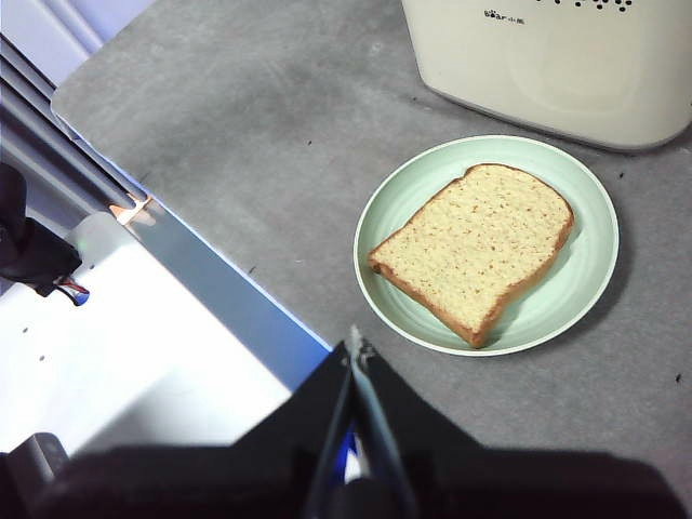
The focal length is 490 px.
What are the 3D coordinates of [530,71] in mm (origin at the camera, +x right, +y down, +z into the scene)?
(133, -141, 370)

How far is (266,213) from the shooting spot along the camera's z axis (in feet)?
1.593

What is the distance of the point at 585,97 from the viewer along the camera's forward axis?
35.9 centimetres

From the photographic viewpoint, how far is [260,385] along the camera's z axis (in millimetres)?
397

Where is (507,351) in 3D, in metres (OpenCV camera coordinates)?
(0.103, 0.064, 0.331)

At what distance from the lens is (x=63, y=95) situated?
0.723 metres

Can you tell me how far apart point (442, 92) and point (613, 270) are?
0.739 feet

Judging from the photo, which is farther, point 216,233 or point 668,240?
point 216,233

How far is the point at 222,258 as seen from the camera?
477mm

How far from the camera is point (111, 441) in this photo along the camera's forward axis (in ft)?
1.350

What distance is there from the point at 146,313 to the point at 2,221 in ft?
0.486

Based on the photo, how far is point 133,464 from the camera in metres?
0.055

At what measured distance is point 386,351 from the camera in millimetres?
380

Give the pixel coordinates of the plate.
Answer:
(585, 288)

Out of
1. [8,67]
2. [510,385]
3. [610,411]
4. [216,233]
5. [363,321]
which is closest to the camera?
[610,411]

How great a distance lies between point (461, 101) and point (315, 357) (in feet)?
0.882

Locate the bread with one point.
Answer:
(477, 247)

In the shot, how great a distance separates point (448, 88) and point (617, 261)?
0.215 m

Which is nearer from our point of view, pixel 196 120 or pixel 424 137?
pixel 424 137
